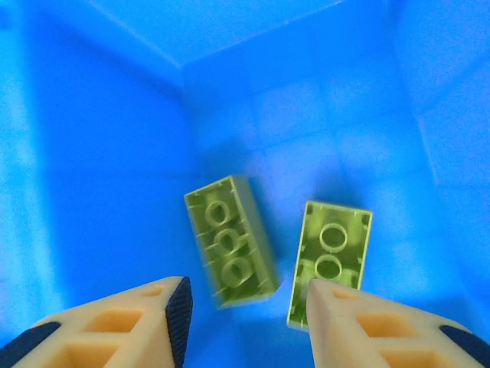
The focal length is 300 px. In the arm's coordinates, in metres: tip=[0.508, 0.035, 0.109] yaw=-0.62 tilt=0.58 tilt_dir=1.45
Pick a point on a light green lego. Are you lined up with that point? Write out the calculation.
Light green lego: at (223, 212)
Spot straight below the gripper: (290, 246)
Gap right in the picture ≈ -0.033 m
Gap up in the picture ≈ 0.021 m
Picture right, in the arm's axes = (cos(yaw), sin(yaw)) = (cos(-0.62), sin(-0.62)) = (0.814, -0.581)
Picture up, in the arm's axes = (-sin(yaw), cos(yaw)) = (0.581, 0.814)
Move = gap right * picture right + gap up * picture up = -0.033 * (0.814, -0.581) + 0.021 * (0.581, 0.814) = (-0.015, 0.036) m
Target = tip + move = (0.508, 0.035) + (-0.015, 0.036) = (0.493, 0.071) m
Length of the move = sqrt((-0.015)^2 + 0.036^2) = 0.039 m
Lined up (within 0.02 m)? 0.039 >= 0.02, so no
